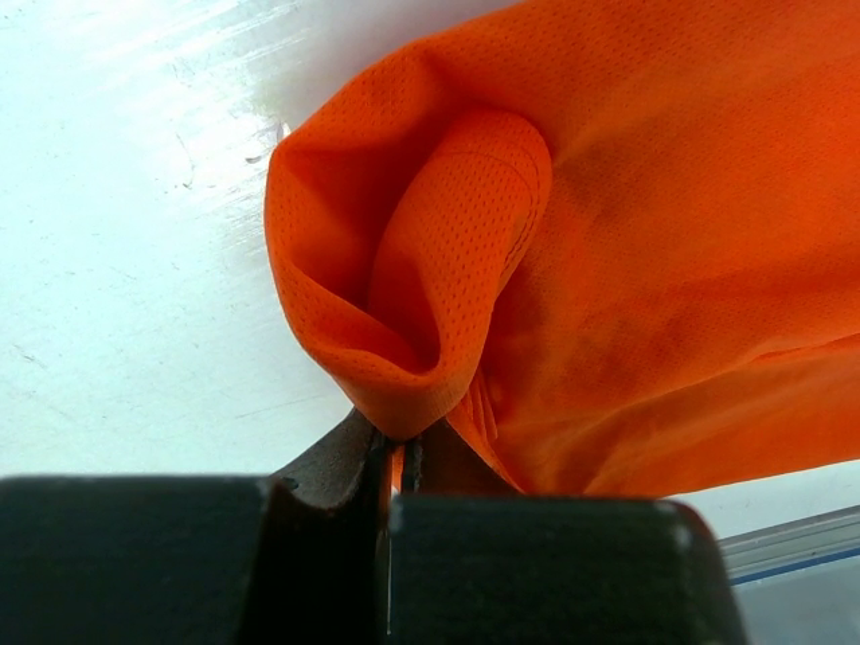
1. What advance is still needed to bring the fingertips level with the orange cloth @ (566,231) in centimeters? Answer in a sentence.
In the gripper's forward direction, the gap from the tips to the orange cloth measures 2.0 centimetres.
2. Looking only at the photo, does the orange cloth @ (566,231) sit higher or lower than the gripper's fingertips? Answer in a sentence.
The orange cloth @ (566,231) is higher in the photo.
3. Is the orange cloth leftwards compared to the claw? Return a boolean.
false
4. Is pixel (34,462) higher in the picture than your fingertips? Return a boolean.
False.
